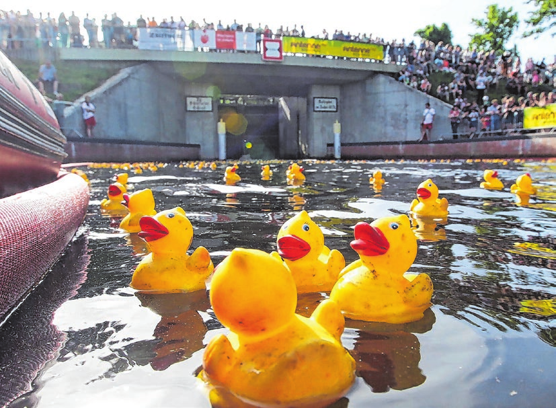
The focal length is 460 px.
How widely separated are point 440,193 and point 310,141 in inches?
899

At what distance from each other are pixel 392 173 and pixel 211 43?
1459cm

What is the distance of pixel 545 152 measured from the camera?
15.7 metres

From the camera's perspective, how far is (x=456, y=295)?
2770mm

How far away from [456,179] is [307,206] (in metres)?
5.24

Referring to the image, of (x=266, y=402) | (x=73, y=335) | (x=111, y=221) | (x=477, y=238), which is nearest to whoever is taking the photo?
(x=266, y=402)

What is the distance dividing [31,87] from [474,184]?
765 cm

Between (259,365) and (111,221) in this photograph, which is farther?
(111,221)

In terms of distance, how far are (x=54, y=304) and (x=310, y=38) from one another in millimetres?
24749

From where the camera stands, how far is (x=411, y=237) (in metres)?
2.46

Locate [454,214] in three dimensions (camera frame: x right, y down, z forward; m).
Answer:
(2.18, 0.13, 5.65)

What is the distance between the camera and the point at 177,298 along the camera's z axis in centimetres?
280

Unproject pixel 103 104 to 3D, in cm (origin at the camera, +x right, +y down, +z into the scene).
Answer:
(-805, -460, 2114)

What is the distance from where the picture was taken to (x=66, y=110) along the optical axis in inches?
728

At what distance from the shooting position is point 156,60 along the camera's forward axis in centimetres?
2292

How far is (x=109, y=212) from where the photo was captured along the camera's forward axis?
6.05 meters

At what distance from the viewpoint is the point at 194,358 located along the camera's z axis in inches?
79.6

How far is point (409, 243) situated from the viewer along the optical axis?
244cm

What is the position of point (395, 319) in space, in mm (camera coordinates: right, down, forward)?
(604, 594, 2348)

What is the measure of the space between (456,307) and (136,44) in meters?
23.1

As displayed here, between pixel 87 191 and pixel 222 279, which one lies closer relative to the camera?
pixel 222 279

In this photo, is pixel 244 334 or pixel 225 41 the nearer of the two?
pixel 244 334

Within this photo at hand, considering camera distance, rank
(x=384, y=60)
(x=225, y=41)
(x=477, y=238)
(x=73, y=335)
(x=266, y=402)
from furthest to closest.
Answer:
(x=384, y=60) → (x=225, y=41) → (x=477, y=238) → (x=73, y=335) → (x=266, y=402)
